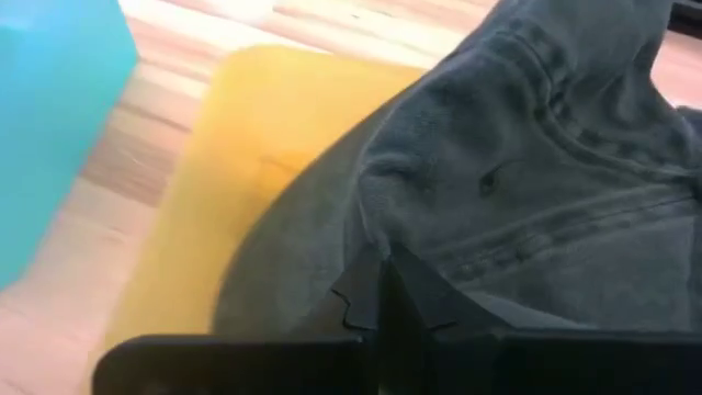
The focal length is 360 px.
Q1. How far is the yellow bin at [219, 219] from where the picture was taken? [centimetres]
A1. Maybe 19.4 centimetres.

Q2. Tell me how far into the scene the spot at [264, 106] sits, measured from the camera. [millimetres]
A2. Somewhere near 227 millimetres.

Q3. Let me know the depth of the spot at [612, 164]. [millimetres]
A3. Maybe 213 millimetres.

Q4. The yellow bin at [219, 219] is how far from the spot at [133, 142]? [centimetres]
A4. About 7.6 centimetres, straight-line.

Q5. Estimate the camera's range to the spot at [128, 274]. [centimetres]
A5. I'd estimate 17.9 centimetres.

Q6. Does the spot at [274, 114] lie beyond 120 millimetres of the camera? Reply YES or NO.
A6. YES.

